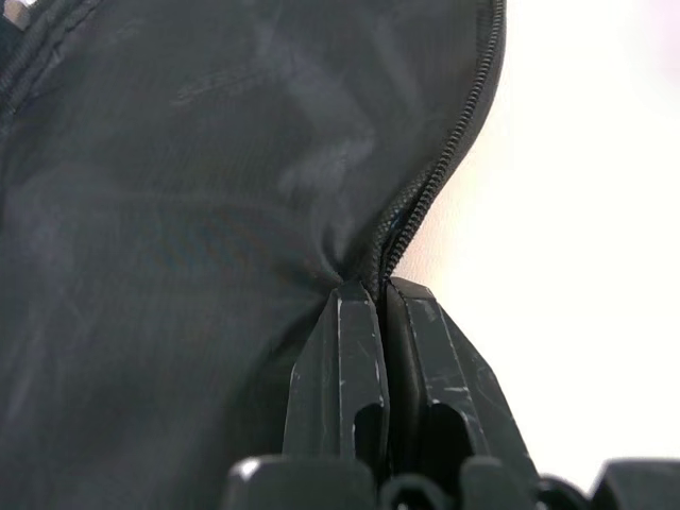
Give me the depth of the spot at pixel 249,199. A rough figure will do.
~0.12 m.

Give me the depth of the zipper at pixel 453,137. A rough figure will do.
~0.12 m.

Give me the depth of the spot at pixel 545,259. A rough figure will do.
~0.12 m.

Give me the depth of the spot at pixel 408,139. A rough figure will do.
~0.12 m.

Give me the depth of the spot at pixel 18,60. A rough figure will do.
~0.15 m.

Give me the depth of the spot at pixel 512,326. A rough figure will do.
~0.11 m.

